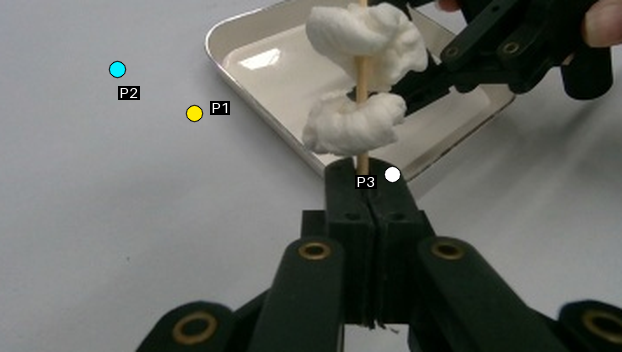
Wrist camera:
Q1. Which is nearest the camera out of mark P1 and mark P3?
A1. mark P3

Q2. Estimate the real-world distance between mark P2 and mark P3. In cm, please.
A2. 19.3 centimetres

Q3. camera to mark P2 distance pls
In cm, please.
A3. 22.2 centimetres

